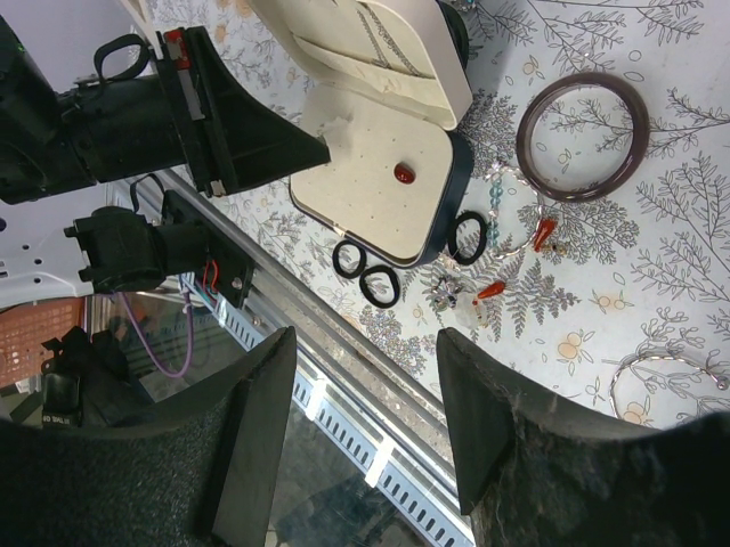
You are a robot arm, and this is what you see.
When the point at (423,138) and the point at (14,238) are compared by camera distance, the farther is the point at (14,238).
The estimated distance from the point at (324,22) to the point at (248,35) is 20.8 cm.
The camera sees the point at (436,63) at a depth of 24.5 cm.
